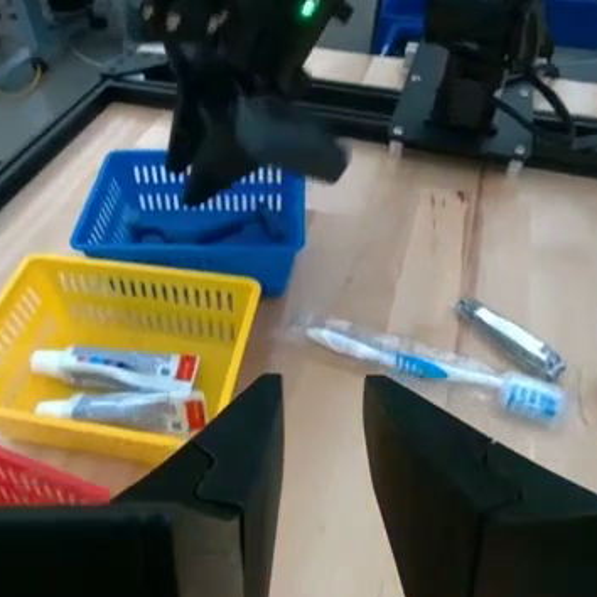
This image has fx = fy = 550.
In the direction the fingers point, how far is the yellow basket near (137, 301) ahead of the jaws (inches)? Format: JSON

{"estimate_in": 9.3}

